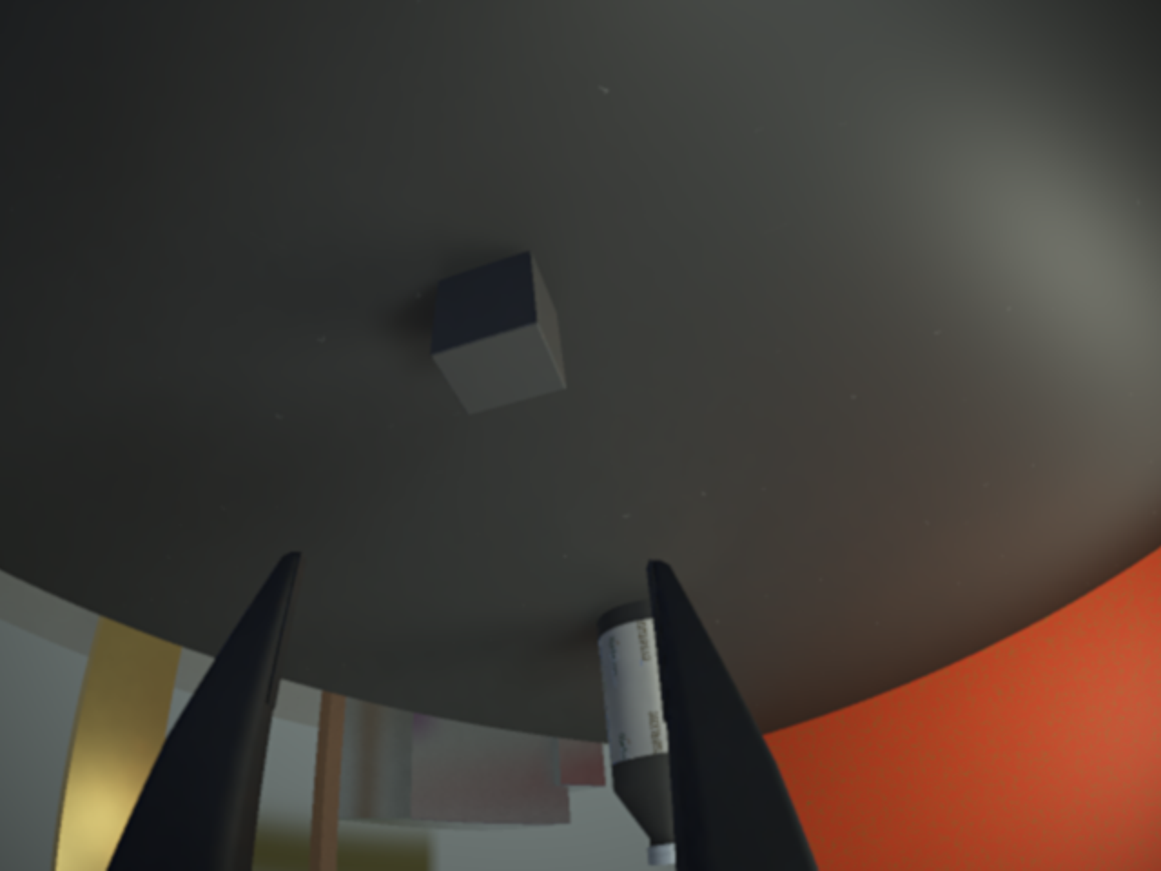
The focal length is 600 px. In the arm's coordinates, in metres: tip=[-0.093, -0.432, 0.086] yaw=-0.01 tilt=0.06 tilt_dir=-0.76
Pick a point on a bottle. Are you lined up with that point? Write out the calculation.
Bottle: pixel (637, 724)
Spot straight below the gripper: (475, 371)
Error right in the image ≈ 0.090 m
Error up in the image ≈ -0.258 m
Image right, in the arm's axes = (cos(yaw), sin(yaw)) = (cos(-0.01), sin(-0.01)) = (1.000, -0.010)
Image up, in the arm's axes = (-sin(yaw), cos(yaw)) = (0.010, 1.000)
Move = error right · image right + error up · image up = 0.090 · (1.000, -0.010) + (-0.258) · (0.010, 1.000) = (0.087, -0.259) m
Target = tip + move = (-0.093, -0.432) + (0.087, -0.259) = (-0.006, -0.691) m
Distance to move = √(0.087² + (-0.259)²) = 0.273 m
Lined up (within 0.02 m)? 0.273 ≥ 0.02, so no
